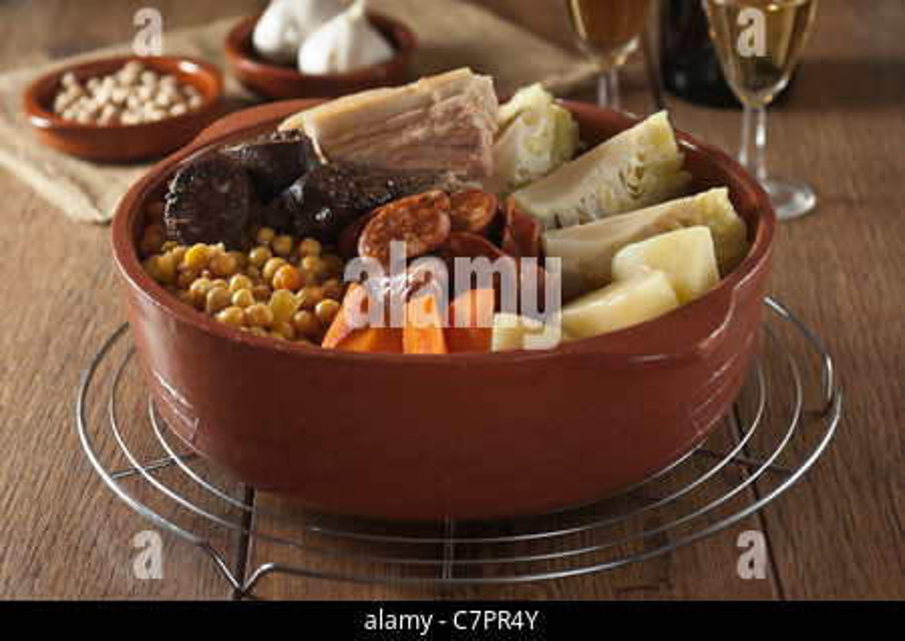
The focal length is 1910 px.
Q: What would you say the width of the terracotta casserole dish is (cm)?
A: Side to side, the width of the terracotta casserole dish is about 22.1 centimeters.
Q: What's the physical length of the chorizo slice at column 407, row 226 (cm)?
A: Tip to tip, the chorizo slice at column 407, row 226 measures about 4.2 centimeters.
Q: Length of the straight line joining the boiled potato at column 620, row 304 and the sliced carrot at column 346, row 316 (cm)?
A: The distance of the boiled potato at column 620, row 304 from the sliced carrot at column 346, row 316 is about 11.0 centimeters.
